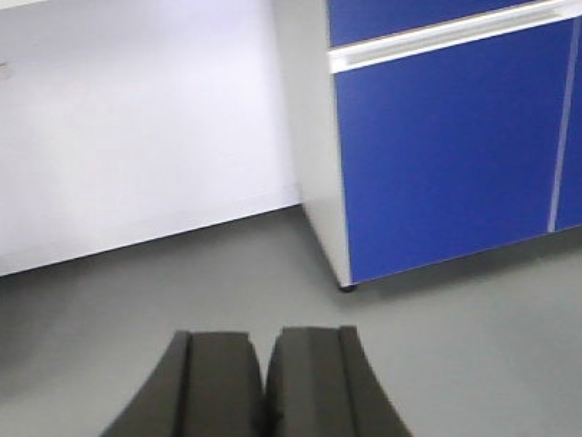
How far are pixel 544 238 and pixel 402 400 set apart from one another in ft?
1.57

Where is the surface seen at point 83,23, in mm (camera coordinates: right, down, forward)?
(-363, -343, 1225)

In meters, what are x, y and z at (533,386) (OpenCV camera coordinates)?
(0.386, 0.267, 1.156)

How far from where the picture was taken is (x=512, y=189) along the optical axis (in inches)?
48.93

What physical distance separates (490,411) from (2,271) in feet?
3.30

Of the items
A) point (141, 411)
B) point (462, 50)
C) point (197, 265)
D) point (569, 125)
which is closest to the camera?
point (141, 411)

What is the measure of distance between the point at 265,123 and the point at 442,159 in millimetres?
414

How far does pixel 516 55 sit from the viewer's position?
1.08 meters

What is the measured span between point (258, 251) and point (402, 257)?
0.35m

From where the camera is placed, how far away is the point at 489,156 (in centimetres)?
118.8

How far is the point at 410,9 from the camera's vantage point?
0.99m

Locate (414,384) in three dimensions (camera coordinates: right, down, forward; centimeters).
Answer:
(20.4, 27.4, 118.5)

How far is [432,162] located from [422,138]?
0.05m

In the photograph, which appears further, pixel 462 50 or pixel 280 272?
pixel 280 272

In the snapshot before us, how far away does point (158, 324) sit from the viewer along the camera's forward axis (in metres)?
1.36

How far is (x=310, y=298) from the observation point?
4.485ft

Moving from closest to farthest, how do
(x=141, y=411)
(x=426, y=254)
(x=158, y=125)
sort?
(x=141, y=411)
(x=426, y=254)
(x=158, y=125)

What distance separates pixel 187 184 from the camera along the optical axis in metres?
1.48

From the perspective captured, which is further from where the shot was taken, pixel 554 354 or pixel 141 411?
pixel 554 354

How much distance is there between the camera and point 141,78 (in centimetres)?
131.1

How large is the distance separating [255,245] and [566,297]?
2.008 ft

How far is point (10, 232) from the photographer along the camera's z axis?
144.0cm

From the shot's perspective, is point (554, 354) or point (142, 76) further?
point (142, 76)
